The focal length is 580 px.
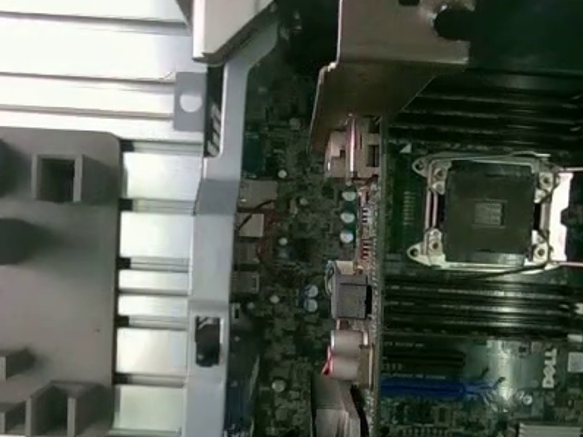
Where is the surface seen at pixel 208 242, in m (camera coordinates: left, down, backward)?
(0.032, 0.010, -0.225)

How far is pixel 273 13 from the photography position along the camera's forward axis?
0.242 m

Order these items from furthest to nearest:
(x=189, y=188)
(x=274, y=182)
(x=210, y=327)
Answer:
(x=189, y=188) → (x=274, y=182) → (x=210, y=327)

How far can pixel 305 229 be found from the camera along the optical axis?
0.375 metres

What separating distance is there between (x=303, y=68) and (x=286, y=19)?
71mm

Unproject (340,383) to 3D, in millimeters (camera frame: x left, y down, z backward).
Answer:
(-13, 43, -145)

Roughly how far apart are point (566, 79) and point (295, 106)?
6.86 inches

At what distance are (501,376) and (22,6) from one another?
15.90 inches

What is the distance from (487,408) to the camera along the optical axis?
36.8 cm

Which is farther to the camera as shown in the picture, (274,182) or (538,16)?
(274,182)

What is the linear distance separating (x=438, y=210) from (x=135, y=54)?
8.93 inches

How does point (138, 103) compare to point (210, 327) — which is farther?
point (138, 103)

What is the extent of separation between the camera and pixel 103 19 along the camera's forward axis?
403mm

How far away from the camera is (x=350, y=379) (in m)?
0.143

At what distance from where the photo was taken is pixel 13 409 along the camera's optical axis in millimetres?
373

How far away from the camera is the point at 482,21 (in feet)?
0.954

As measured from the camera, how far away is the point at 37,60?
40.3 cm

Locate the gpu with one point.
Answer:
(349, 360)
